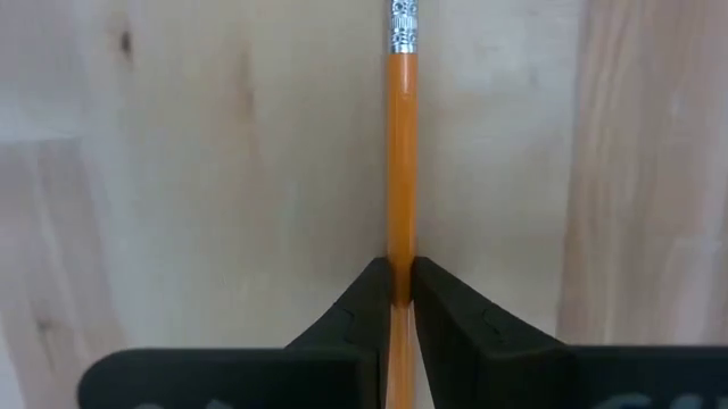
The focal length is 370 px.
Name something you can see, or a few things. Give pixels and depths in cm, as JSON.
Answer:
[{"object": "orange pencil", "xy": [397, 159], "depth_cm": 9.9}]

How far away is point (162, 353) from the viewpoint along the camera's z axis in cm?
3.6

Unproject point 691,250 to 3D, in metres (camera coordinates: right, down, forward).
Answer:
(0.092, 0.012, 0.104)

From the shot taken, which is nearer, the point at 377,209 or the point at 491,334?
the point at 491,334

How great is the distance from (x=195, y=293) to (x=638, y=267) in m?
0.129

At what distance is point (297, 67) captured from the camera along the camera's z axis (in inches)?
3.77

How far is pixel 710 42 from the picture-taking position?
3.66 inches

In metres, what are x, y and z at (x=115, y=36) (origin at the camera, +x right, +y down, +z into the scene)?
(-0.065, -0.044, 0.095)

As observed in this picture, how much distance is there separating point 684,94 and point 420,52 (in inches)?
2.75

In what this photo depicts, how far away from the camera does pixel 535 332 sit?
63 millimetres

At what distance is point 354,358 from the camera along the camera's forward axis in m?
0.038

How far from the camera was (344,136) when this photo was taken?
9.9 cm

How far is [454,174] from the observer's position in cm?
10.1

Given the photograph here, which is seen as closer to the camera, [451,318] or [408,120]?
[451,318]

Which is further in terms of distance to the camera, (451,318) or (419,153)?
(419,153)

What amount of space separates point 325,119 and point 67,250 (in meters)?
0.085

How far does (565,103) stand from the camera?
96 mm

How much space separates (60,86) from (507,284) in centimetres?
13.5
